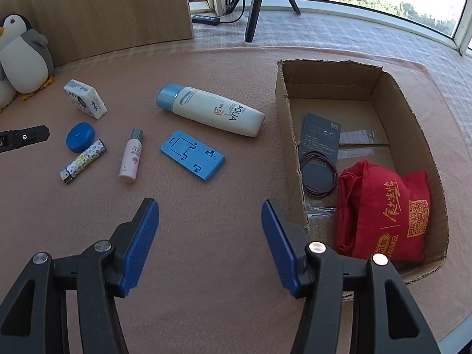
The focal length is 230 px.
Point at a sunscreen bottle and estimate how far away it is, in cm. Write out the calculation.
Location: (210, 108)
Edges: (204, 124), (215, 93)
Apparent span = sqrt((215 - 204)^2 + (124 - 93)^2) = 33 px
Actual span ≈ 4.2 cm
Distance from the camera = focal length * actual span / apparent span = 230 * 4.2 / 33 = 29.3 cm
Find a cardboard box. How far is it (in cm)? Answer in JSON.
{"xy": [288, 125], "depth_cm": 20.8}
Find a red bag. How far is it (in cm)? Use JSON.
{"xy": [386, 213], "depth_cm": 14.8}
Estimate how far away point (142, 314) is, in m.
0.174
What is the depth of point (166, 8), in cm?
37.0
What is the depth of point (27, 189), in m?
0.273
